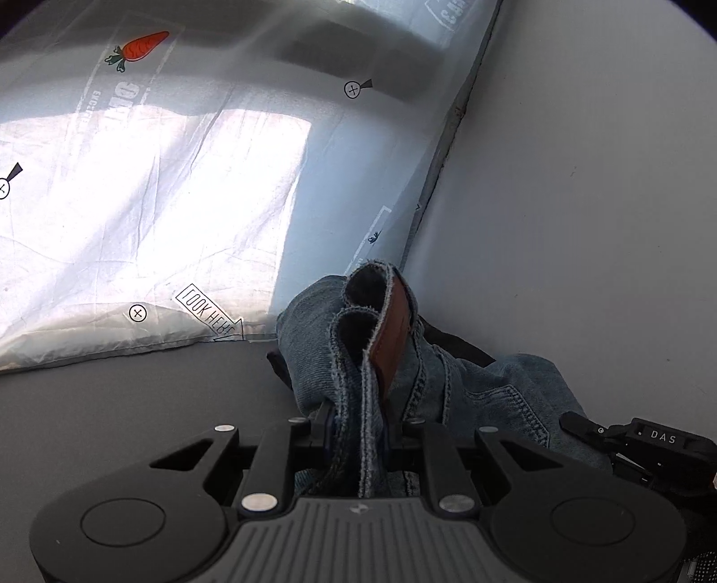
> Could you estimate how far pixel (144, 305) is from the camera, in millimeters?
The camera sees pixel (144, 305) at a depth of 452 mm.
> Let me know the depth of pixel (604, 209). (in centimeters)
From the lens, pixel (604, 209) is about 37.0 cm away.
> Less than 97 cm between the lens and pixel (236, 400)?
yes
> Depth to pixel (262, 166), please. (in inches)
The z-distance from the camera to pixel (262, 166) is 16.2 in.
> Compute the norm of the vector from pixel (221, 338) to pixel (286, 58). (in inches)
The real-world distance between pixel (221, 338) and pixel (286, 58) is approximately 17.4 in.
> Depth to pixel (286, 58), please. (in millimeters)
Pixel (286, 58) appears at a camera distance of 313 mm.
